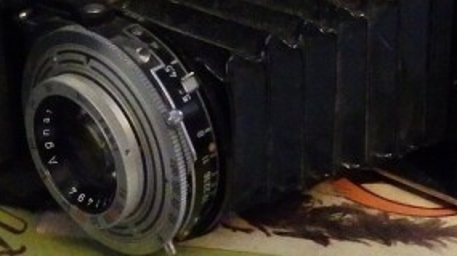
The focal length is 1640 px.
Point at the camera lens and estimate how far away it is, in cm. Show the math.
Location: (121, 136)
Edges: (63, 28), (177, 240)
Size in pixels = √((177 − 63)² + (240 − 28)²) = 241 px
Real size ≈ 5.2 cm
Depth = focal length × real size ÷ size in pixels = 1640 × 5.2 ÷ 241 = 35.4 cm
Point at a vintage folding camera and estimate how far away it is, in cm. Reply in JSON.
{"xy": [299, 53], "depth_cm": 37.5}
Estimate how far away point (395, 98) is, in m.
0.40
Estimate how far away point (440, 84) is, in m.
0.40
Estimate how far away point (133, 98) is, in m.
0.35
